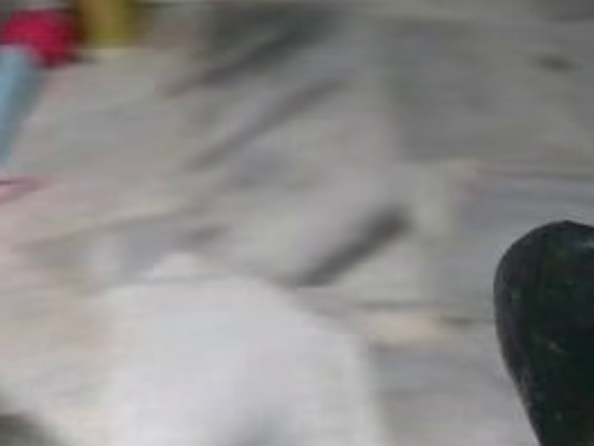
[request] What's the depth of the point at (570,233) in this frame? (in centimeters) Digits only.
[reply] 10.3
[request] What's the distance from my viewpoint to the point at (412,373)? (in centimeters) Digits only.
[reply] 105.1
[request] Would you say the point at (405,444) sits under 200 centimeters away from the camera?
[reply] Yes
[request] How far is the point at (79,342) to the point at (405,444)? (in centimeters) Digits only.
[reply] 39.8
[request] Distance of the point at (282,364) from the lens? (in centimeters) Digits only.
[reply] 105.8
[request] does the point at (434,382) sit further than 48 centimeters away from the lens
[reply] Yes
